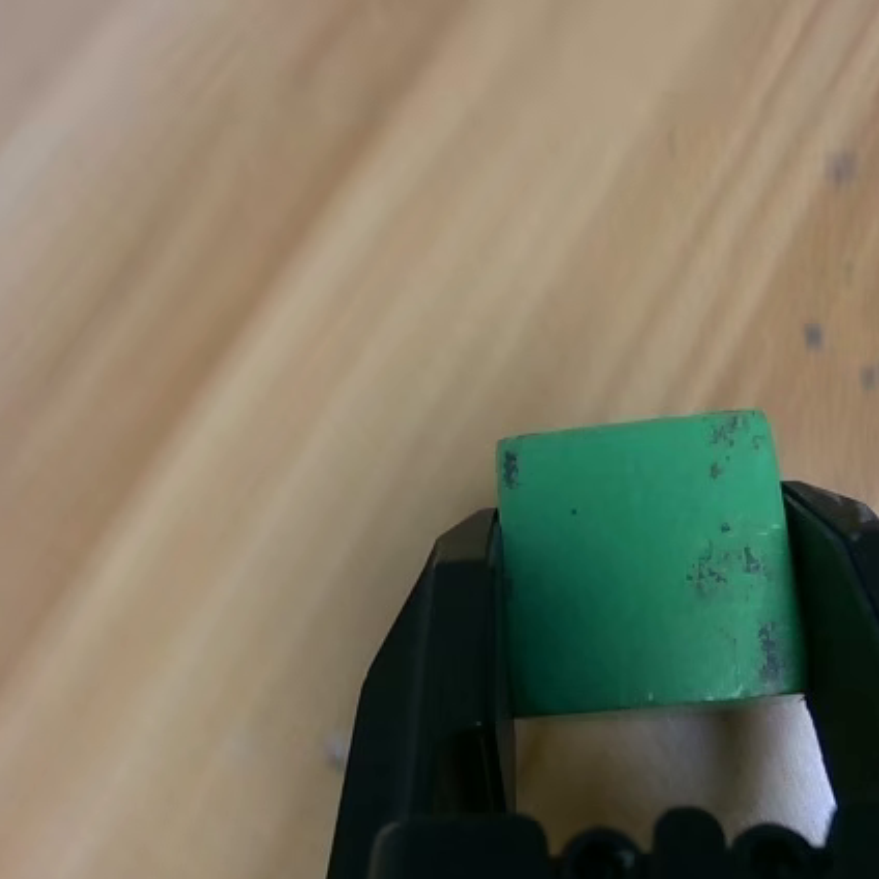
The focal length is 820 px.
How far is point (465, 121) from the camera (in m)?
0.20
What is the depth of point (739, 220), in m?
0.19
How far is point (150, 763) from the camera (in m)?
0.16
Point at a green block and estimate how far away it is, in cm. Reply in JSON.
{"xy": [651, 598], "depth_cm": 11.5}
